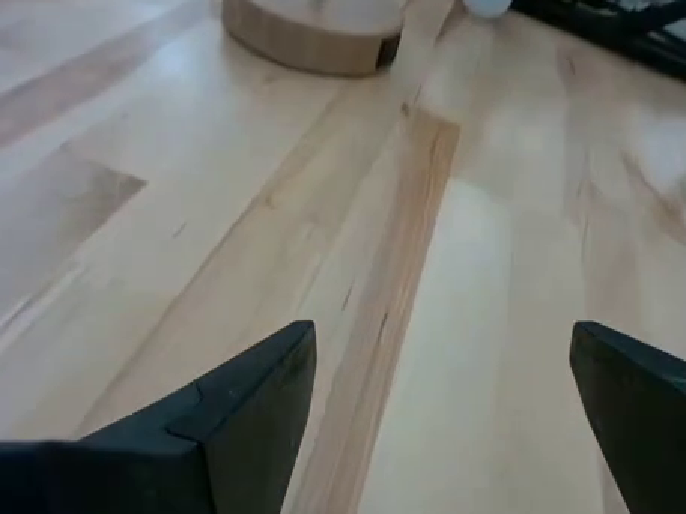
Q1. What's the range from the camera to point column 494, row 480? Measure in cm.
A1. 17.8 centimetres.

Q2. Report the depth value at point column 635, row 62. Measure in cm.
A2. 57.8 centimetres.

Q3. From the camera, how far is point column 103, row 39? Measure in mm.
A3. 325 millimetres.

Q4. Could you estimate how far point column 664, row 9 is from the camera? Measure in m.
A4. 0.547 metres.

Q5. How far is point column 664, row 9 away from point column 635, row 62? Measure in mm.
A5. 65 millimetres.

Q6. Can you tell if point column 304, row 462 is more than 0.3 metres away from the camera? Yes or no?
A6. No.

